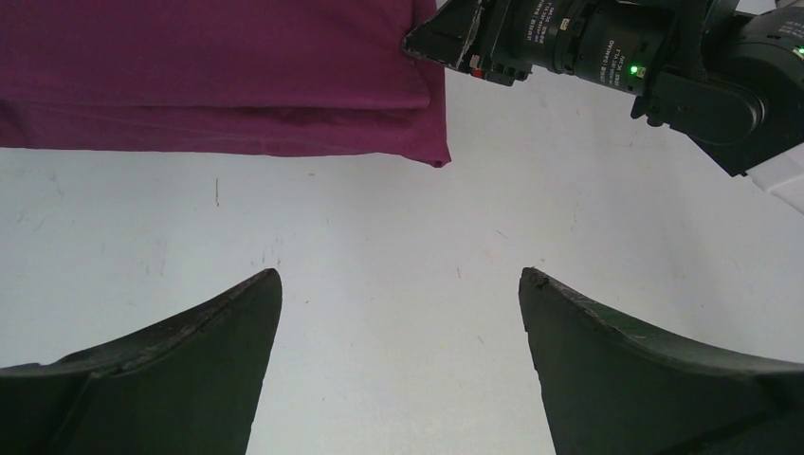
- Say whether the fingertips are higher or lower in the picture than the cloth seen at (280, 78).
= lower
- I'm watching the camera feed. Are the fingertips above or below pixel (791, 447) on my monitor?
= above
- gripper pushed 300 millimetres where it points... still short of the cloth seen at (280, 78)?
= no
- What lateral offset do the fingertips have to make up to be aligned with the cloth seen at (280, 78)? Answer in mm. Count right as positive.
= -91
